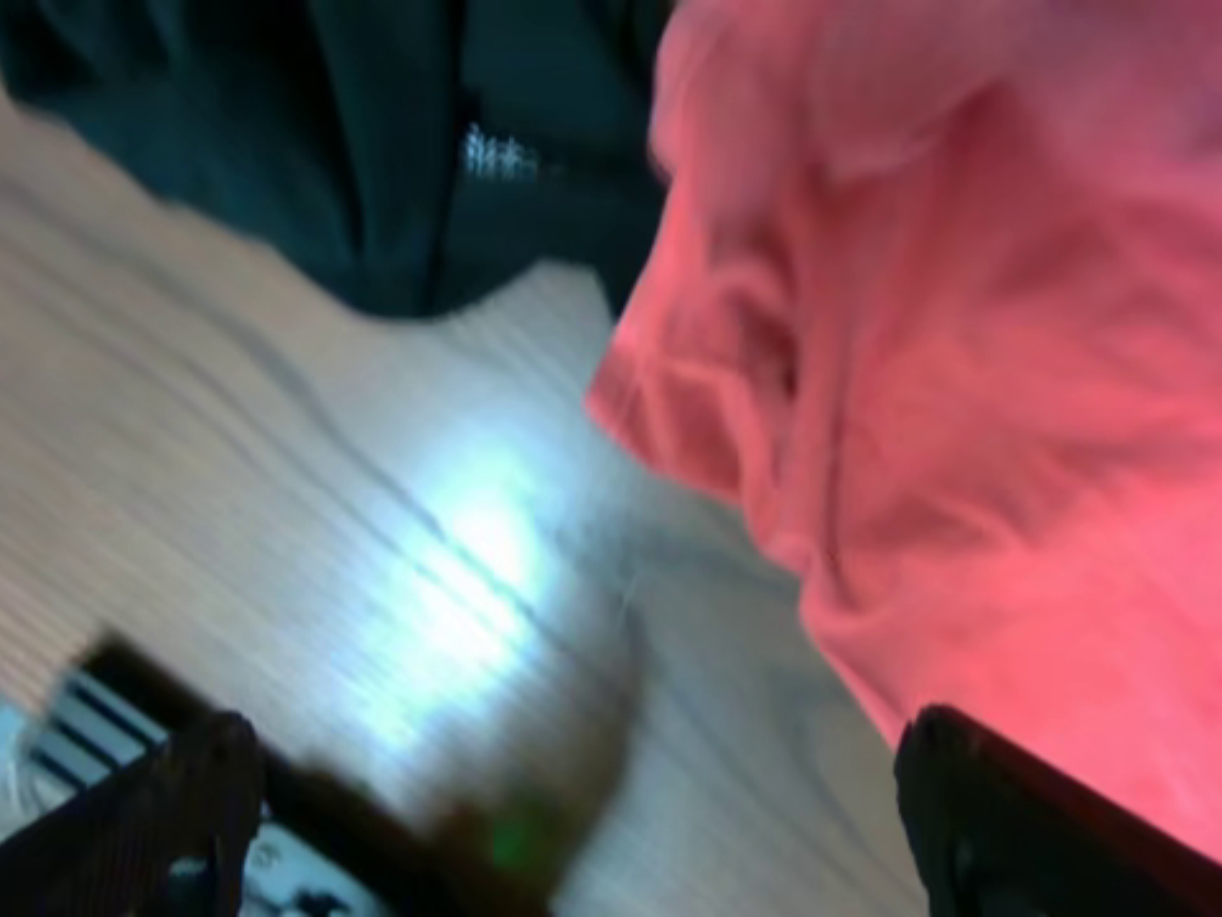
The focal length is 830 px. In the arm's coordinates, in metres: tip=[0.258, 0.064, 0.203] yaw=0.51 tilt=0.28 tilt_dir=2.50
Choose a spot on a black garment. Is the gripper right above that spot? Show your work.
Black garment: pixel (403, 136)
Going straight down, the gripper lands at: (646, 438)
Gap right in the image ≈ -0.076 m
Gap up in the image ≈ 0.099 m
Image right, in the arm's axes = (cos(yaw), sin(yaw)) = (cos(0.51), sin(0.51)) = (0.873, 0.488)
Image up, in the arm's axes = (-sin(yaw), cos(yaw)) = (-0.488, 0.873)
Move = gap right × image right + gap up × image up = -0.076 × (0.873, 0.488) + 0.099 × (-0.488, 0.873) = (-0.115, 0.049) m
Target = tip + move = (0.258, 0.064) + (-0.115, 0.049) = (0.143, 0.113) m
Distance to move = √((-0.115)² + 0.049²) = 0.125 m
Lined up (within 0.02 m)? 0.125 ≥ 0.02, so no
